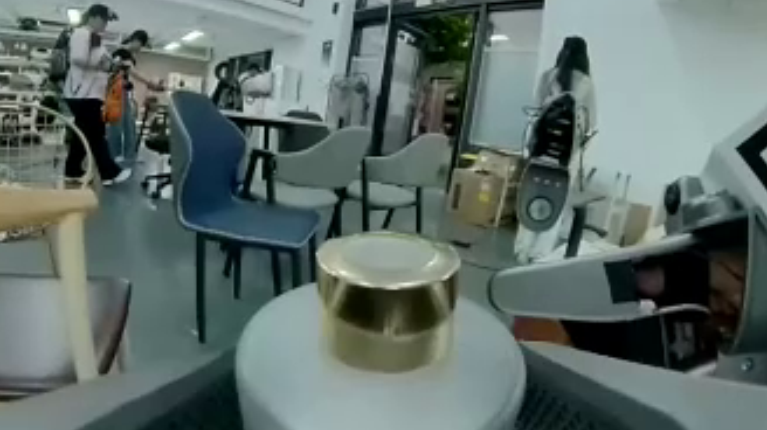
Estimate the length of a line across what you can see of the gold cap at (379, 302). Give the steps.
Real size ≈ 2.4 cm
Edges: (321, 302), (454, 302)
Apparent size = 454 − 321 = 133 px
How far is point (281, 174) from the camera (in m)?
1.353
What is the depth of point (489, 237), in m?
2.913
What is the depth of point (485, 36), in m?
4.313
